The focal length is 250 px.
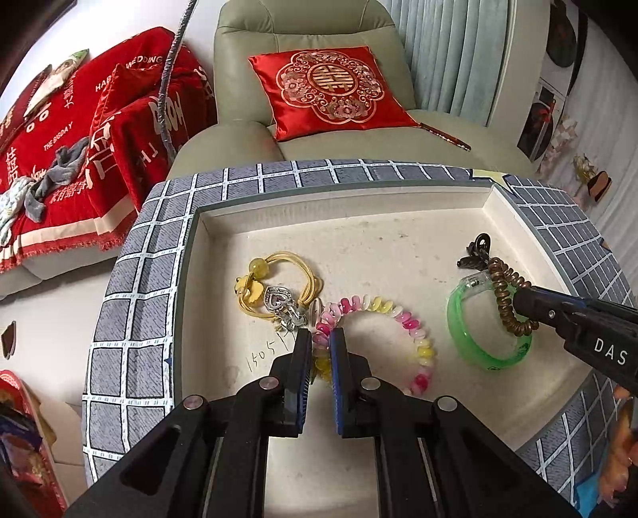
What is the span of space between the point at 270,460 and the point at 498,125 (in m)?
1.193

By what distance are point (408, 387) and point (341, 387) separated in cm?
7.0

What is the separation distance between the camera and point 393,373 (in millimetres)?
129

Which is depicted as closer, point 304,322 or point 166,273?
point 304,322

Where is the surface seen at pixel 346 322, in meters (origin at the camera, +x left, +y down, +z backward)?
(-0.015, 0.031, -0.148)

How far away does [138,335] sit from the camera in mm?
140

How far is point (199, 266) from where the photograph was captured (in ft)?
0.505

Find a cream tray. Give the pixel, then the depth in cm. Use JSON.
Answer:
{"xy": [398, 239], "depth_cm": 19.2}

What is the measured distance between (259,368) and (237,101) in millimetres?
845

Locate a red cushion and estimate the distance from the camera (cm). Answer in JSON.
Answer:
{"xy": [330, 88], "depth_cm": 53.4}

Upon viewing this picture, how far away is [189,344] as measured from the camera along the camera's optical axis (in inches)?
4.61

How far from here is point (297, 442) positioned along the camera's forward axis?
0.106m

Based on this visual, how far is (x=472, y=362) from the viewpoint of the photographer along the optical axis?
127 millimetres

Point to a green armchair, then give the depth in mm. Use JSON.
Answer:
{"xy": [319, 131], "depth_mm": 553}

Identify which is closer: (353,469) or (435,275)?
(353,469)

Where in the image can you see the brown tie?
[505,295]

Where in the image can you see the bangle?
(478, 350)

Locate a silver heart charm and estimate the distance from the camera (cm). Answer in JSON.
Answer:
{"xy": [274, 295], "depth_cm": 15.1}

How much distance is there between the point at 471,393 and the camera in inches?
4.68

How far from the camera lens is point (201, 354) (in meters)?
0.126

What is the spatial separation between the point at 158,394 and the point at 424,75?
1.286 m

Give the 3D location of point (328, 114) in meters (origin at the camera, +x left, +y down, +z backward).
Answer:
(-0.018, -0.408, -0.542)

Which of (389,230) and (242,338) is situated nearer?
(242,338)
